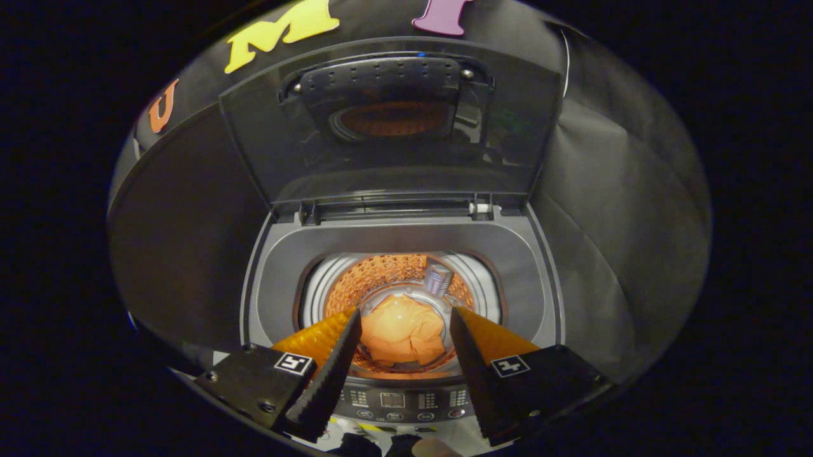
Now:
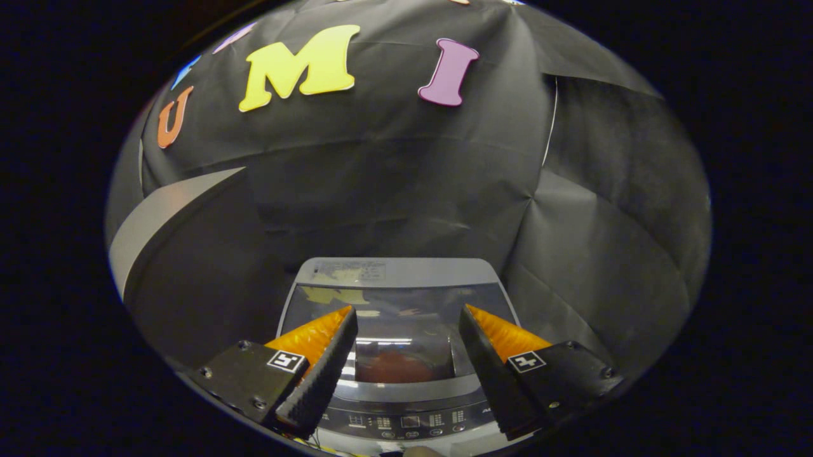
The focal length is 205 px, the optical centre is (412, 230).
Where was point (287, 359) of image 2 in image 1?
on the gripper
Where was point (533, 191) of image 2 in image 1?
[557, 115]
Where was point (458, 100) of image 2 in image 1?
[460, 30]
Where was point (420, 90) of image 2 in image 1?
[414, 21]
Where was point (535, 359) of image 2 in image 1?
on the gripper
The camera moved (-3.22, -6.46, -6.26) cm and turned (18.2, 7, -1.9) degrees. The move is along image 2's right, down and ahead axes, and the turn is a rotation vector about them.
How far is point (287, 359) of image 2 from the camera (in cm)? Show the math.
Same point in image 1: it moves with the camera, so can't triangulate
Estimated depth ≈ 6.2 cm
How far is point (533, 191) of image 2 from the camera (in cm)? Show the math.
Same point in image 1: (557, 115)
Lens distortion: too large to triangulate
Estimated depth ≈ 57.2 cm
